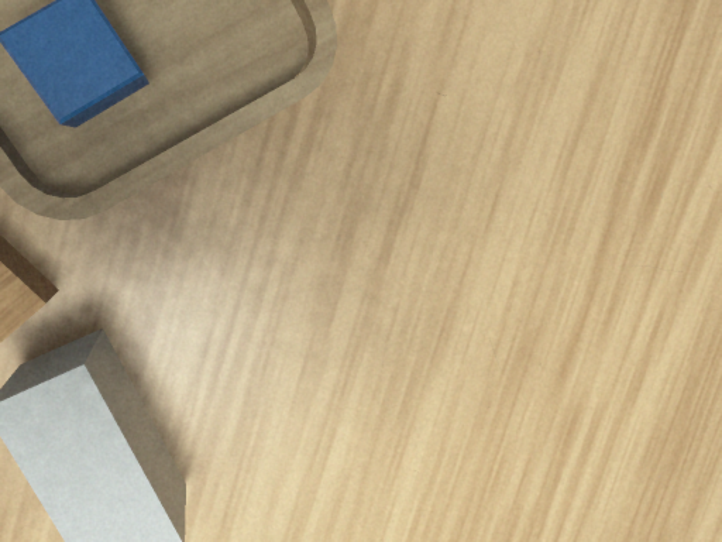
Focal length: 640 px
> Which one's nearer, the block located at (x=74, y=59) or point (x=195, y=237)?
block located at (x=74, y=59)
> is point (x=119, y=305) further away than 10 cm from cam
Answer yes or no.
Yes
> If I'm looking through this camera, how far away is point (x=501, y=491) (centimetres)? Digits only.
27.3
